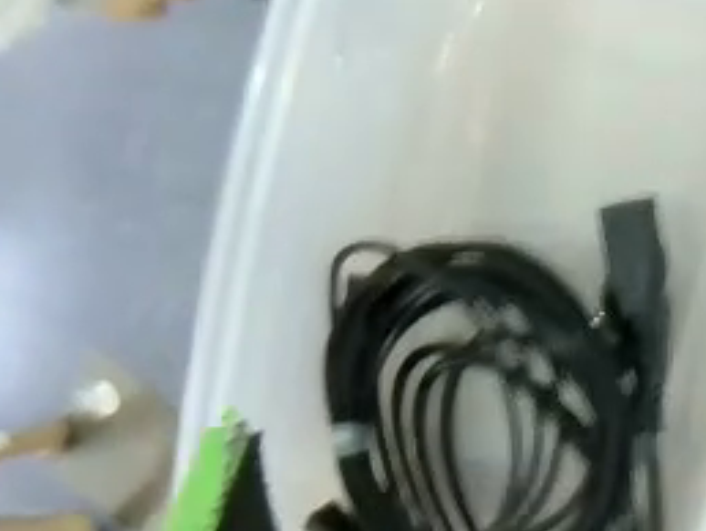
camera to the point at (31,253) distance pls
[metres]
1.89 metres
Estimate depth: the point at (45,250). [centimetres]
187 centimetres
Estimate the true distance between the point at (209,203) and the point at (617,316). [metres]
1.34 metres
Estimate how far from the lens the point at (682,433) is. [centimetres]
40 centimetres
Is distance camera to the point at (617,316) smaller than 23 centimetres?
No
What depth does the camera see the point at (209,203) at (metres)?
1.66 metres
